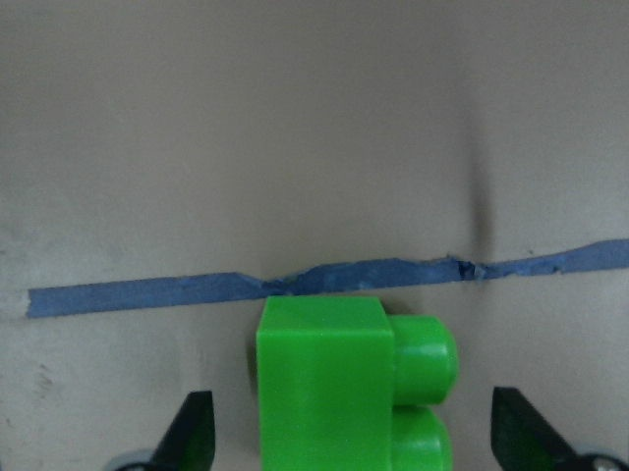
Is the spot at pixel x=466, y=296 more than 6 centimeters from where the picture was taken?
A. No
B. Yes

B.

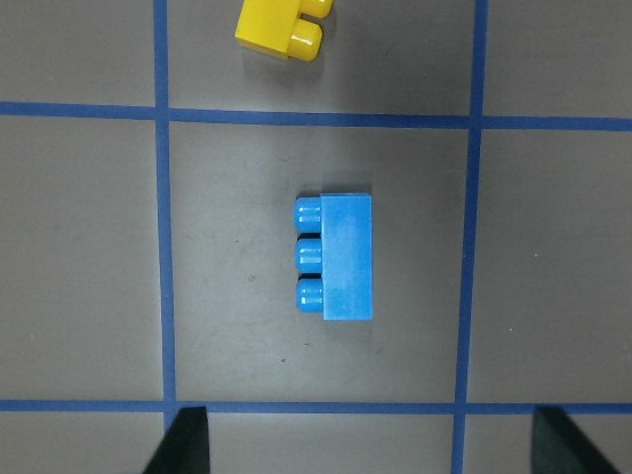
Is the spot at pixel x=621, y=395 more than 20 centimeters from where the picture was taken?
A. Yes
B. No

A.

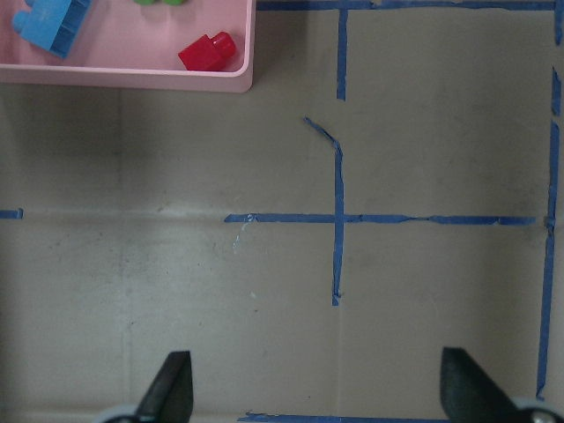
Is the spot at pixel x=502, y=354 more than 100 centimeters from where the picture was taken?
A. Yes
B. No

B.

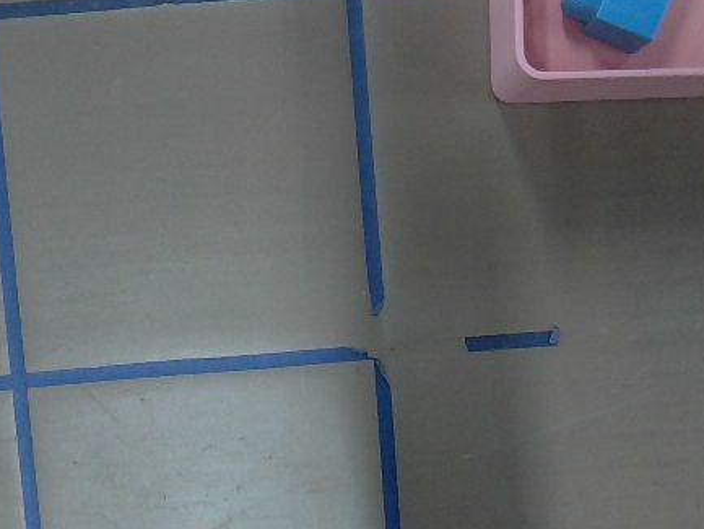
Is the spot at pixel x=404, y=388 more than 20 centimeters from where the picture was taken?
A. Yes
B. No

A.

